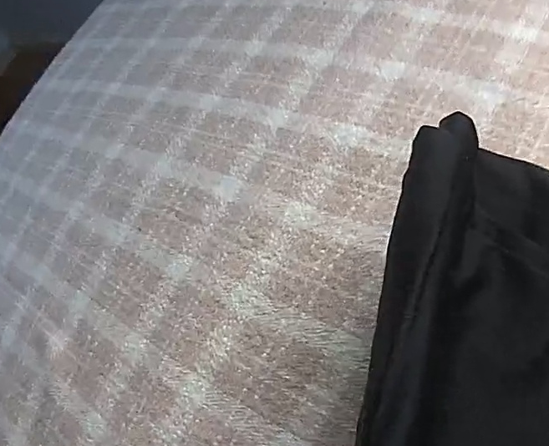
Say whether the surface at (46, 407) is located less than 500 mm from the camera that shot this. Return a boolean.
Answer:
true
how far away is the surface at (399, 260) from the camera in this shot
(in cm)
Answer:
13.3
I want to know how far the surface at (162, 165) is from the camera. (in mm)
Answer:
260
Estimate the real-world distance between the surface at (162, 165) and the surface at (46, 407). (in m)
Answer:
0.132
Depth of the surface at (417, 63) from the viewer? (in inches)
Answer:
8.6
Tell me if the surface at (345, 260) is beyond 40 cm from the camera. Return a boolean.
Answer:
false
